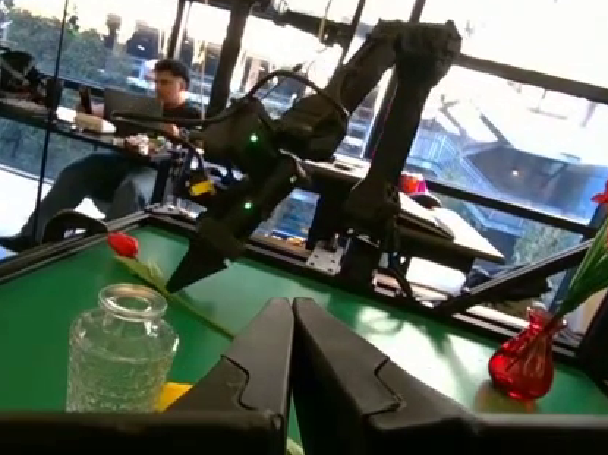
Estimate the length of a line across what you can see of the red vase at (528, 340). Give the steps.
Physical size ≈ 11.8 cm
Edges: (514, 398), (536, 309)
Size in the image = √((536 − 514)² + (398 − 309)²) = 92 px
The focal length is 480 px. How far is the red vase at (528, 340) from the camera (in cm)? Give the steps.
Distance = focal length × physical size ÷ size in the image = 480 × 11.8 ÷ 92 = 61.6 cm
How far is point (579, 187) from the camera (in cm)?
313.9
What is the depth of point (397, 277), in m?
0.774
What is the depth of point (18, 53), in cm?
276.1
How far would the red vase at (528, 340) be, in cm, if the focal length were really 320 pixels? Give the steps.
Distance = focal length × physical size ÷ size in the image = 320 × 11.8 ÷ 92 = 41.0 cm
